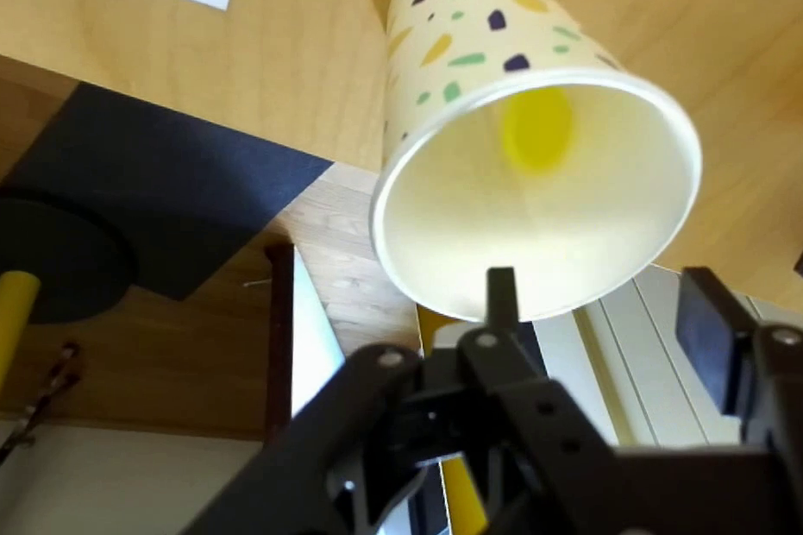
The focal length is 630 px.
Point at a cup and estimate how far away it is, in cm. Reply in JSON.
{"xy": [539, 182], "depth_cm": 22.0}
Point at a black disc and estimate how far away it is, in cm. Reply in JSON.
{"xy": [6, 229], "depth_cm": 115.4}
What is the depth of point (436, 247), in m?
0.19
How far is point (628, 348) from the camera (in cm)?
114.5
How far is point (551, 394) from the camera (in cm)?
10.0
